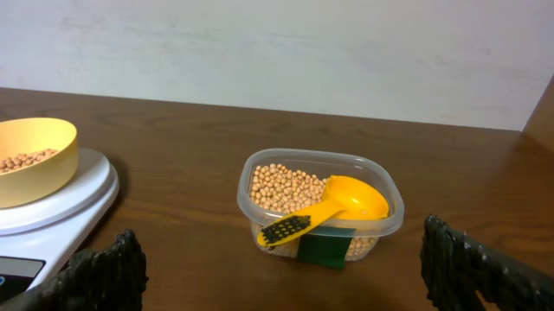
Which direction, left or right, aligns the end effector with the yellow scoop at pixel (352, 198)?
right
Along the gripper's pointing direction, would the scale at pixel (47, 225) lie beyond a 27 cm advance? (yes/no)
no
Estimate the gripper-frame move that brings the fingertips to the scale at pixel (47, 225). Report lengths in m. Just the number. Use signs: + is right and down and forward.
(-0.223, 0.106, 0.145)
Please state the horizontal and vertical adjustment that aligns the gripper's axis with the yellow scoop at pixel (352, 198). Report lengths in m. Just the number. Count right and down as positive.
(0.082, 0.095)
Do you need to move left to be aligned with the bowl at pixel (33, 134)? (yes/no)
yes
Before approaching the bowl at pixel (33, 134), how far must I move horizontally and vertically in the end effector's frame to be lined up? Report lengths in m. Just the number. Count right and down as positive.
(-0.281, 0.042)
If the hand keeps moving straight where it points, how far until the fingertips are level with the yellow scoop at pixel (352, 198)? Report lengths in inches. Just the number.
7.1
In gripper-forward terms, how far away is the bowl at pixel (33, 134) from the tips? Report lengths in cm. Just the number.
22.9
